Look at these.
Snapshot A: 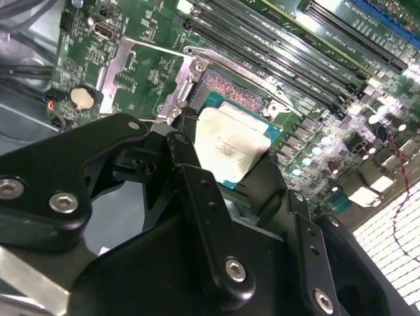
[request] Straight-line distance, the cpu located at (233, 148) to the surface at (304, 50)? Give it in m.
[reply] 0.107
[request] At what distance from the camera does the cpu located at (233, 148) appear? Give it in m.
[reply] 0.146
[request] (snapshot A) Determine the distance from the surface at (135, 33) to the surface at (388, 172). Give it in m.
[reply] 0.243
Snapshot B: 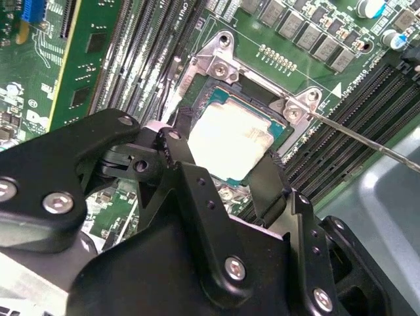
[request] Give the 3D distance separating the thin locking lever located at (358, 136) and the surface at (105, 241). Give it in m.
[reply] 0.209
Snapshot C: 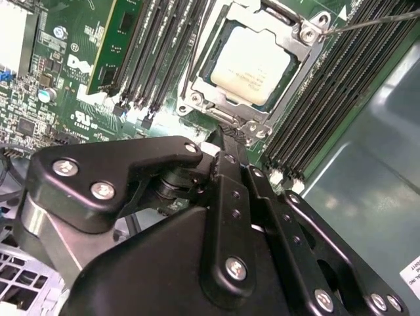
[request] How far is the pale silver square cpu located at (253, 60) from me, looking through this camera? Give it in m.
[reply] 0.169
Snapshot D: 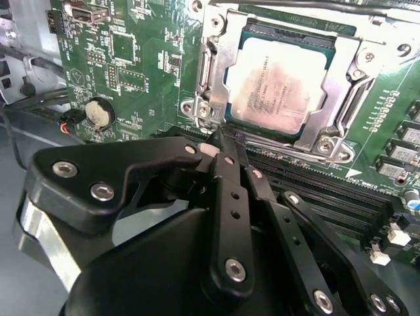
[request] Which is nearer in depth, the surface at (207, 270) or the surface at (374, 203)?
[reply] surface at (207, 270)
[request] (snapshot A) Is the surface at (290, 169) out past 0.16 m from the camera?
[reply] yes
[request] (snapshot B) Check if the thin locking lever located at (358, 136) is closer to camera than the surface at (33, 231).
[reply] no
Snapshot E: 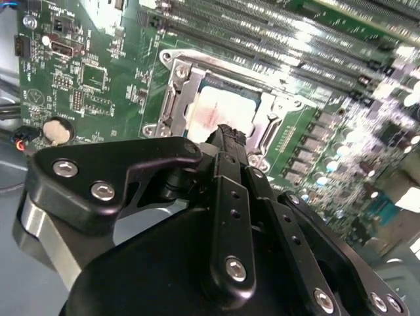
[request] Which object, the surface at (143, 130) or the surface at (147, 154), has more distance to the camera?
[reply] surface at (143, 130)
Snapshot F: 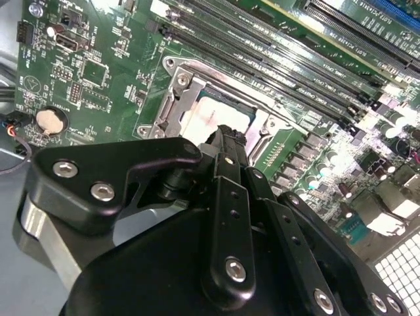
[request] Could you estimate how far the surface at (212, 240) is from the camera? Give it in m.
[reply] 0.069
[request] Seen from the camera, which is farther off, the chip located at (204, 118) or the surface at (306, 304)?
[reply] chip located at (204, 118)
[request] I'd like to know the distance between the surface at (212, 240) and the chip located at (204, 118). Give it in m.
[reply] 0.125
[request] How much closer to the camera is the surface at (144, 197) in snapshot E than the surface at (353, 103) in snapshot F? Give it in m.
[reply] 0.073
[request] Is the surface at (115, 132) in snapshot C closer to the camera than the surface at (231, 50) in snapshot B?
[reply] no
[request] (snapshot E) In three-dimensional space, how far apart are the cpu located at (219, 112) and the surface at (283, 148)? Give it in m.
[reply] 0.058
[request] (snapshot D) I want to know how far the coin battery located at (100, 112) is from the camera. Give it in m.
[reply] 0.181
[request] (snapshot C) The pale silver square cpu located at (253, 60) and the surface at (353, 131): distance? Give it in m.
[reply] 0.094
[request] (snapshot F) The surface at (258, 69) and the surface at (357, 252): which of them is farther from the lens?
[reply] surface at (357, 252)
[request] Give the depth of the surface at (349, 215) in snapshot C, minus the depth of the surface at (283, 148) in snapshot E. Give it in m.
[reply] -0.032
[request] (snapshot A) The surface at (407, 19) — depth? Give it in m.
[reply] 0.156
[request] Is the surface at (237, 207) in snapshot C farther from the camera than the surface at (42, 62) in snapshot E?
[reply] no
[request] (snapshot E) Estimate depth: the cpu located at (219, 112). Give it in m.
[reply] 0.178
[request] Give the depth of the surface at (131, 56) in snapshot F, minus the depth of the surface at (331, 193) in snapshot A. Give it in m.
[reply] -0.100
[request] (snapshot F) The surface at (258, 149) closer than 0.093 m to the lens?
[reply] no
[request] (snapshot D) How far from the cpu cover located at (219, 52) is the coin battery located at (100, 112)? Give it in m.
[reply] 0.098
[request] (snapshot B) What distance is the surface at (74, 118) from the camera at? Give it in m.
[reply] 0.139
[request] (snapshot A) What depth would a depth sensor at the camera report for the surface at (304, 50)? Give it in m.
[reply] 0.195
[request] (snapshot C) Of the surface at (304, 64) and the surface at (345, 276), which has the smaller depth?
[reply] surface at (345, 276)
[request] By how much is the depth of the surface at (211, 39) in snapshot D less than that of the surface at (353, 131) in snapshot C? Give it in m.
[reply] 0.065
